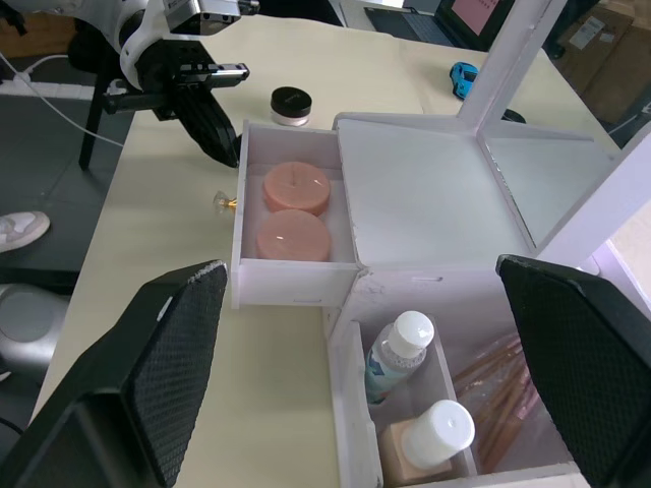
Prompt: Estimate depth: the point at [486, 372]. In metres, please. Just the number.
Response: 0.302

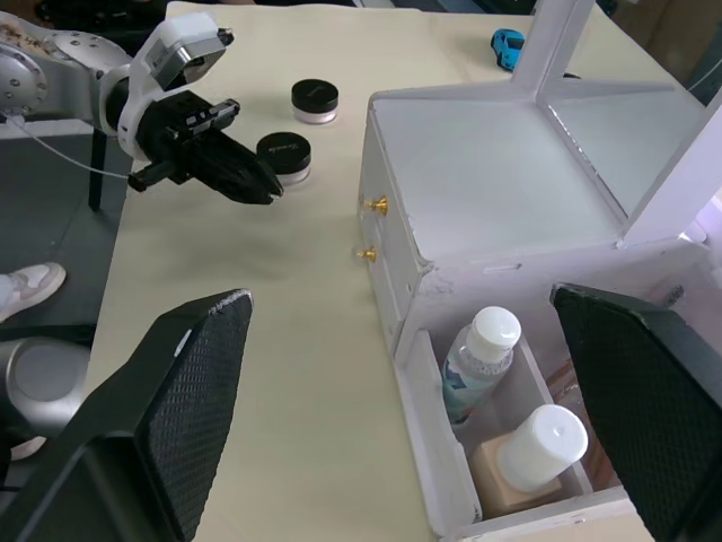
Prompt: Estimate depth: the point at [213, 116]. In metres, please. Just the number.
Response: 0.325

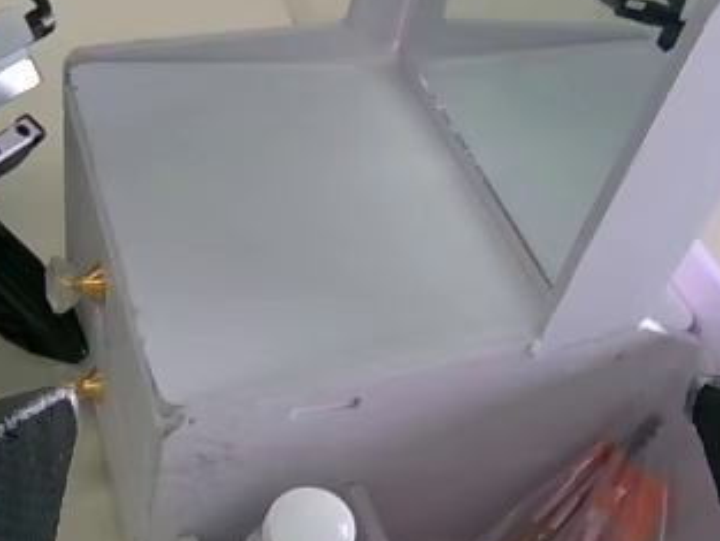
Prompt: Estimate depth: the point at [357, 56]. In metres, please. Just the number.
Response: 0.364

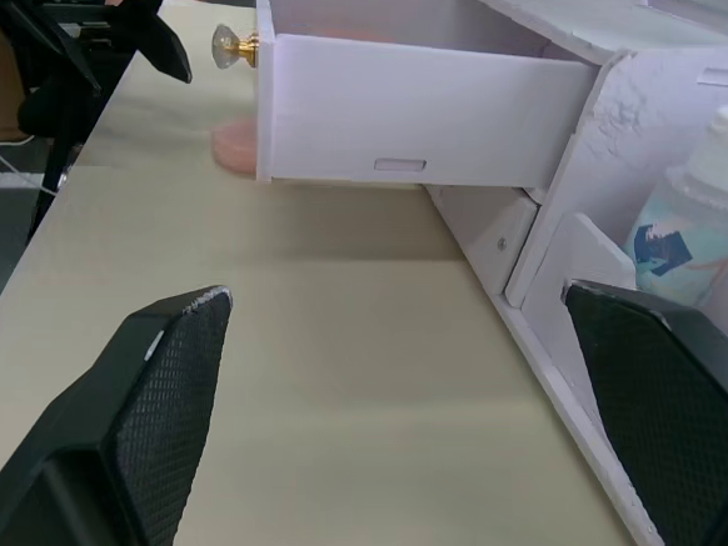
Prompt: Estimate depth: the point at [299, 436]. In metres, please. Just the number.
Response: 0.166

